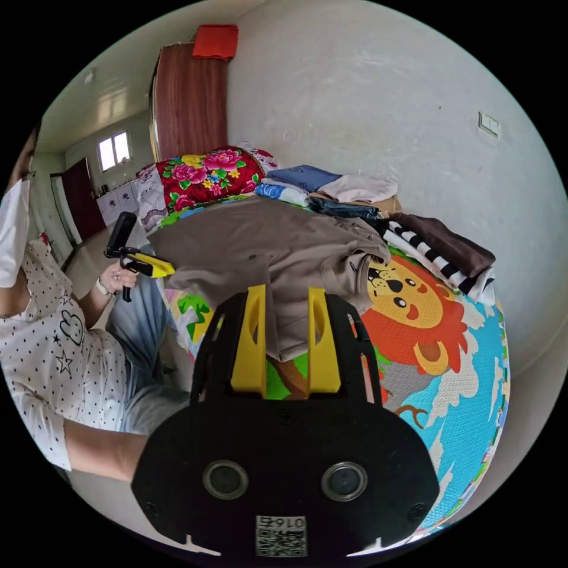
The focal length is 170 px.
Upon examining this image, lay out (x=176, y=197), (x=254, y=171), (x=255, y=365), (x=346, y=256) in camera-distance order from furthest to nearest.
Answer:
(x=254, y=171) → (x=176, y=197) → (x=346, y=256) → (x=255, y=365)

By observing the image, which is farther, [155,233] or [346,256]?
[155,233]

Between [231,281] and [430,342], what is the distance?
0.481 meters

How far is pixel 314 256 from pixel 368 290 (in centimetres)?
18.4

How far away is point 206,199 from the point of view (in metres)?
0.949

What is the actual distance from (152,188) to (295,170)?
98.0cm

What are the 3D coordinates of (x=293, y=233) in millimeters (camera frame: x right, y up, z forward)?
(35, 204, 607)

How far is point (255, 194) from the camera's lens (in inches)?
42.79

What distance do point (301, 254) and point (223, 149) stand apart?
1399 mm

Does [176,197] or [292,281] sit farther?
[176,197]

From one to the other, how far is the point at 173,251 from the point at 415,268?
883 mm

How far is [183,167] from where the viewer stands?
0.912 m

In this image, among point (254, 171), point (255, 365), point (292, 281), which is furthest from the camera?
point (254, 171)

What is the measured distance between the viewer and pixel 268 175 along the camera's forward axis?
3.208 feet

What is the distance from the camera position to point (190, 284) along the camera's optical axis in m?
0.386

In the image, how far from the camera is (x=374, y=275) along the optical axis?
1.425ft

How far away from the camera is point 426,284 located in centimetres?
41.0

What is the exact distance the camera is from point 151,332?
1.844 feet

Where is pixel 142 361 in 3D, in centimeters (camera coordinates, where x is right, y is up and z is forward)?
(-54.0, -28.2, 46.7)

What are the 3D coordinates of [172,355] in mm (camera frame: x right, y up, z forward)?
(-763, -460, 945)

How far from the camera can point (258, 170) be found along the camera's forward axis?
1101 mm

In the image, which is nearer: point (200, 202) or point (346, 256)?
point (346, 256)

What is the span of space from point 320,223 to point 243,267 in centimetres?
38.3
